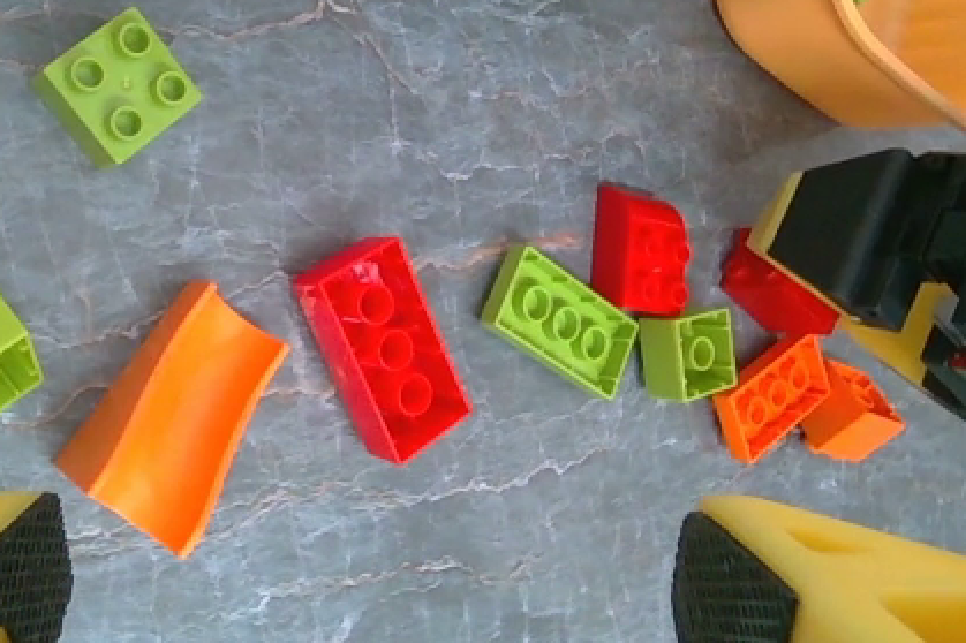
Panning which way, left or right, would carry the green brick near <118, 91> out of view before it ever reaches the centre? Right.
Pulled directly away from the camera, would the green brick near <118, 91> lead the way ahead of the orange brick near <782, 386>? No.
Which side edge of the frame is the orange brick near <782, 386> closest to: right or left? Right.
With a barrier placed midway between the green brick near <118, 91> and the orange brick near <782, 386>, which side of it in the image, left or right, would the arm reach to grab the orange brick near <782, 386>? Right.
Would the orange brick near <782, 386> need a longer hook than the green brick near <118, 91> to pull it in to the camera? Yes.
